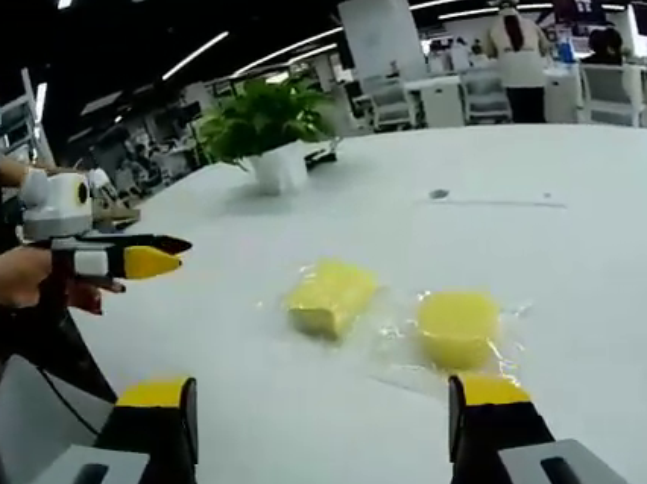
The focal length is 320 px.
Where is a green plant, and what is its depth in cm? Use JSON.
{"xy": [275, 116], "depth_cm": 76.2}
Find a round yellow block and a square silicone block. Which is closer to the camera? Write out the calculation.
Round yellow block: at (457, 320), depth: about 26.5 cm
Square silicone block: at (336, 292), depth: about 36.1 cm
Comparison: 26.5 < 36.1
Closer to the camera: round yellow block
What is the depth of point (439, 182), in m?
0.642
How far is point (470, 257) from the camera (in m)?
0.400
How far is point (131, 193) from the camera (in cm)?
495.1
